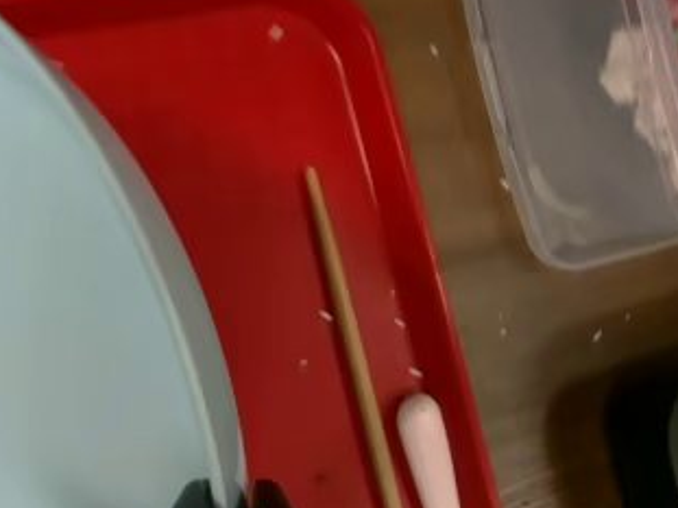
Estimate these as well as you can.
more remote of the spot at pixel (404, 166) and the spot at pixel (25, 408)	The spot at pixel (404, 166)
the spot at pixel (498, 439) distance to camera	34 cm
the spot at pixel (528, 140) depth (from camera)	36 cm
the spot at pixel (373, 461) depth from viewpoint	31 cm
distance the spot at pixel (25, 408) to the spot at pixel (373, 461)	21 cm
